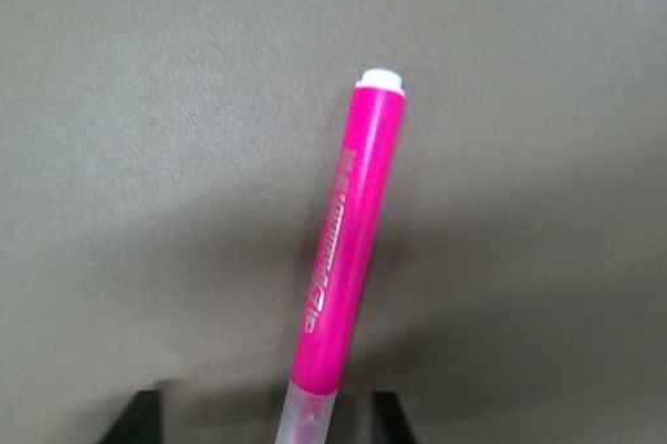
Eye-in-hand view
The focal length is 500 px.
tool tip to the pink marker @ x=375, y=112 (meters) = 0.102
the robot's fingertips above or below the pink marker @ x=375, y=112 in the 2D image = below
